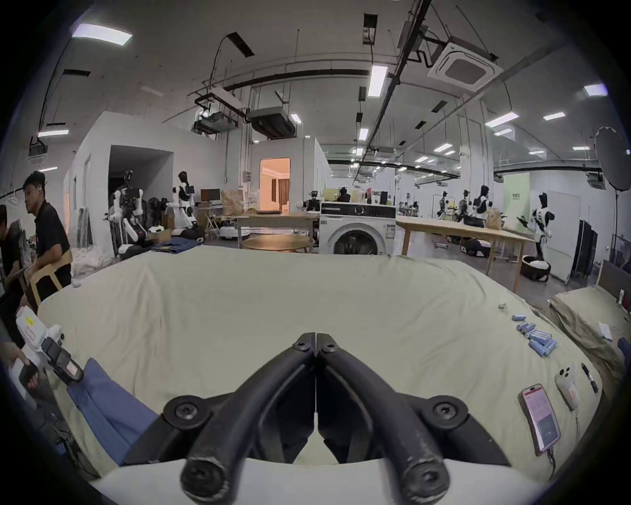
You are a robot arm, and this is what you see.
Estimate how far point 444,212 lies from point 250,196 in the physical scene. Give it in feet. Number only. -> 20.0
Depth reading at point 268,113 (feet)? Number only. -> 13.7
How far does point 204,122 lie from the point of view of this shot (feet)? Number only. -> 13.4
